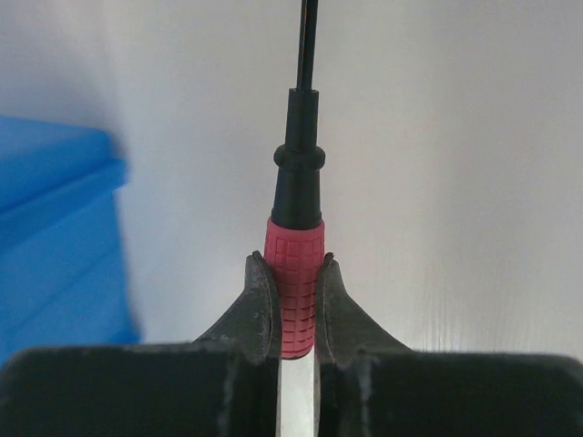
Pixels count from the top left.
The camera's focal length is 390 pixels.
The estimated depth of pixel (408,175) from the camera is nine inches.
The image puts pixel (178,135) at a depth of ten inches.
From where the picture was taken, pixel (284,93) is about nine inches away.
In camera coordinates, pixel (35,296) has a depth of eight inches.
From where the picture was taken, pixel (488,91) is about eight inches away.
